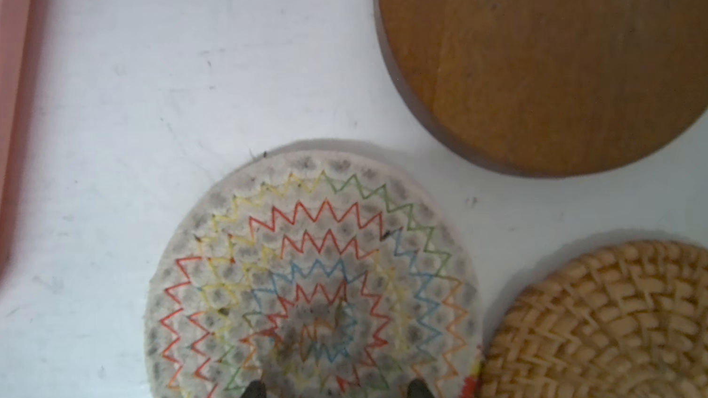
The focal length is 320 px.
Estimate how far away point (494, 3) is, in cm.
9.1
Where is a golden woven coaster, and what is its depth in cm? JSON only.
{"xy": [635, 391], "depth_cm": 9.8}
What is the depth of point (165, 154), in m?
0.102
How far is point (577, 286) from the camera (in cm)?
9.7
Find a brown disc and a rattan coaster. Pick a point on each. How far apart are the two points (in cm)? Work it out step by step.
Brown disc: pixel (563, 50), depth ≈ 9.1 cm
Rattan coaster: pixel (315, 287), depth ≈ 9.6 cm
Gap in the image plane ≈ 9.7 cm
Depth gap = 9.6 - 9.1 = 0.5 cm
Distance = √(gap in the image plane² + depth gap²) = √(9.7² + 0.5²) = 9.7 cm
